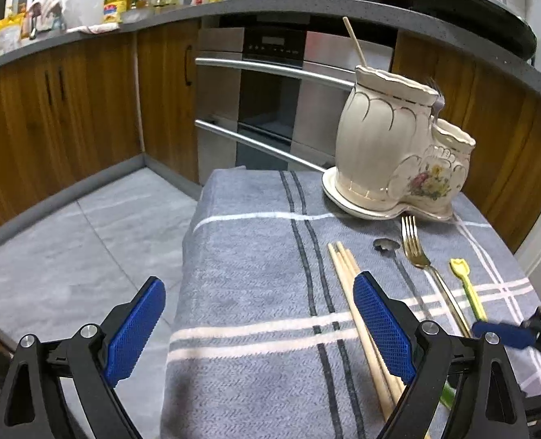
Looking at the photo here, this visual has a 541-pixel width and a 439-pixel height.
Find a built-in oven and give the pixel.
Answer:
(272, 75)

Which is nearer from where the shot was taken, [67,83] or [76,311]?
[76,311]

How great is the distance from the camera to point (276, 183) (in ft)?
0.960

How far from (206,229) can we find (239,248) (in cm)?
3.9

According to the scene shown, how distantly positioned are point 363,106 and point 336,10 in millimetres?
363

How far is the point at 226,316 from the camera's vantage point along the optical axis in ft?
0.527

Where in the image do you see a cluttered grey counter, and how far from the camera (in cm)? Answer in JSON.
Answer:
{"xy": [179, 16], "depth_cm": 57.8}

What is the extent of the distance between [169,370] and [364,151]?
229 mm

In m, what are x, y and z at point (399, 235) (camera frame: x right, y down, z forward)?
(0.143, 0.019, 0.251)

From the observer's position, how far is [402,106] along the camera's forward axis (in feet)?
0.568

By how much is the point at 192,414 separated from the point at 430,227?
0.313m

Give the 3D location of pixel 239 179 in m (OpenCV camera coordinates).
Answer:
(-0.037, -0.048, 0.295)

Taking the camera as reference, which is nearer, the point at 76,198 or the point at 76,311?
the point at 76,311

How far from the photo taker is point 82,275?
67.8cm

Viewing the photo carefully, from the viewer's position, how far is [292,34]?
0.468m

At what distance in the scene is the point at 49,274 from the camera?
2.089 feet

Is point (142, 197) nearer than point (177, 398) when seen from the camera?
No

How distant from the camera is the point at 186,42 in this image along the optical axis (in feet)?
2.141

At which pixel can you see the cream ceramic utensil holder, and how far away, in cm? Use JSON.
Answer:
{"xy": [386, 144], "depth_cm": 19.2}

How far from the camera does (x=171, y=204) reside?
1033 millimetres
